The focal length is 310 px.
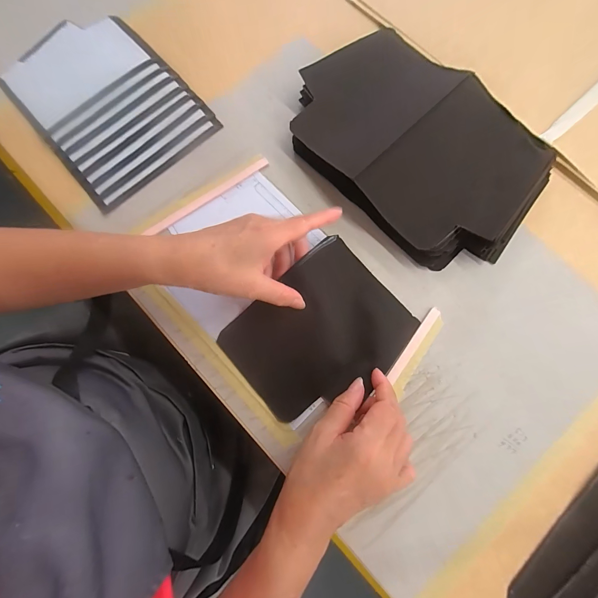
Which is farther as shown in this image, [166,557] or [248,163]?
[248,163]

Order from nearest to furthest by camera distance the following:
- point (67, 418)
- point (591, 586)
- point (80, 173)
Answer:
point (67, 418), point (591, 586), point (80, 173)

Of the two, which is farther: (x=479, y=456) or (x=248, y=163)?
(x=248, y=163)

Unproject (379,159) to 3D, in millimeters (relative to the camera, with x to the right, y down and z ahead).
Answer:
(84, -144, 312)

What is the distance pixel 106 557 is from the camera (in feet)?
0.656

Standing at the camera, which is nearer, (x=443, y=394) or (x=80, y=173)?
(x=443, y=394)

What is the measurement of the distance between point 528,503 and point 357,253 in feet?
0.949

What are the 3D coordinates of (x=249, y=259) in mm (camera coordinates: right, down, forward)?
(-41, -34, 263)

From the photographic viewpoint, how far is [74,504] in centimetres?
20.4

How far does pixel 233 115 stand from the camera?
14.98 inches

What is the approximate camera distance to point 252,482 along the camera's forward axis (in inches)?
15.70

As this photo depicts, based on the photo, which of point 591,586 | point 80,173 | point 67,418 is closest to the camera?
point 67,418

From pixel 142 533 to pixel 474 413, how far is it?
307 millimetres

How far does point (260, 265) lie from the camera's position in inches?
10.69

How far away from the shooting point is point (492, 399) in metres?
0.304

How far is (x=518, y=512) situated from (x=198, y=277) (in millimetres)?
360

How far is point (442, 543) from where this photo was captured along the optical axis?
0.280 m

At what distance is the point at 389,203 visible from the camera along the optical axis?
12.33 inches

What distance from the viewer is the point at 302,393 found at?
12.19 inches

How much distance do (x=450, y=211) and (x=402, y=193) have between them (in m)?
0.052

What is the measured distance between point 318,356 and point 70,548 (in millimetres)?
219

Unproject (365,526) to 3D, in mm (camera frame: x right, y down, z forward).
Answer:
(63, 213, 285)

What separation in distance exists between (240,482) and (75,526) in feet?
0.777
